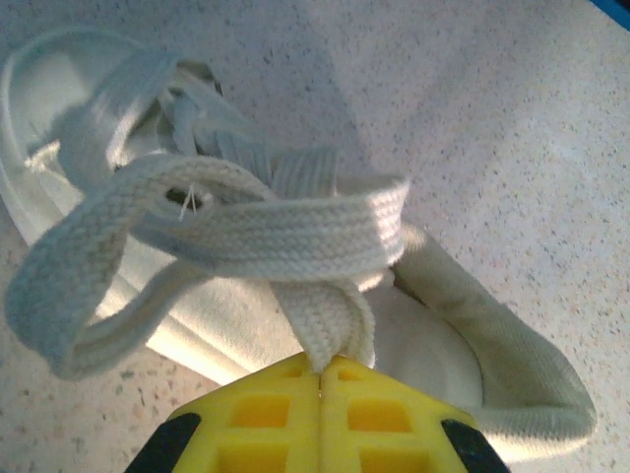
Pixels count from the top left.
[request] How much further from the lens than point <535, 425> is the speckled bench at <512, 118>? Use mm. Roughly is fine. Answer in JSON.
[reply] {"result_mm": 201}
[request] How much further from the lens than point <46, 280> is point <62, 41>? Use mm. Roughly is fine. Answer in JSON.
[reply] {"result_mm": 78}
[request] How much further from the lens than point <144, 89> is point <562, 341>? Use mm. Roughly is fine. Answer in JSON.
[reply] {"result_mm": 95}
